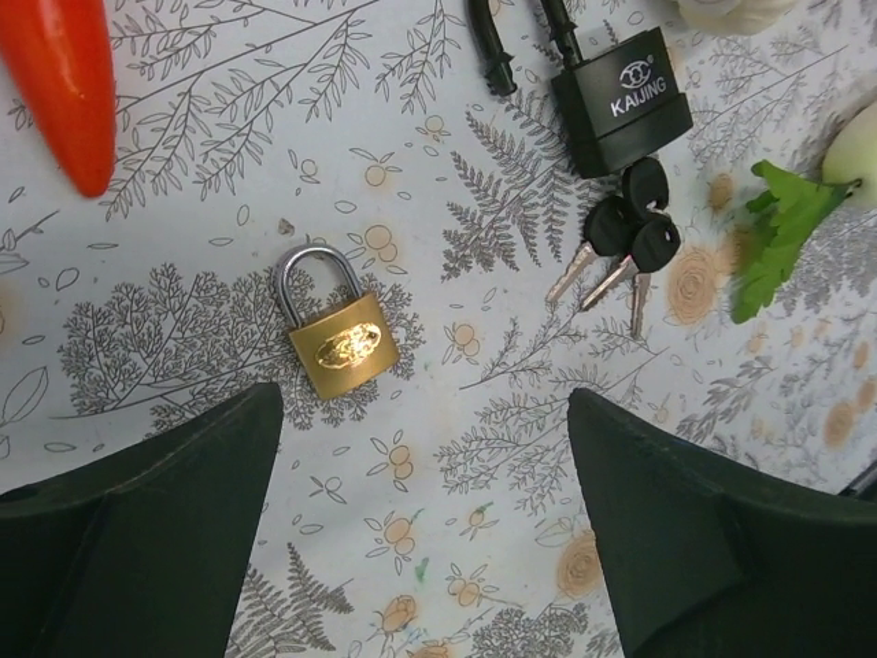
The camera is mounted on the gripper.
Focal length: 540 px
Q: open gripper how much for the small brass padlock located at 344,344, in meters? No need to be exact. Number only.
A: 0.04
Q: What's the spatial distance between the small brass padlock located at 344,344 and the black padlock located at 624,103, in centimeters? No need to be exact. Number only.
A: 16
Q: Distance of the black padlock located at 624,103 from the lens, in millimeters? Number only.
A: 230
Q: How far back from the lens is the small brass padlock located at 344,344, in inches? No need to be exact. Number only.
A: 8
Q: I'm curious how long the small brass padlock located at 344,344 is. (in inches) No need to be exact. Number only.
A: 2
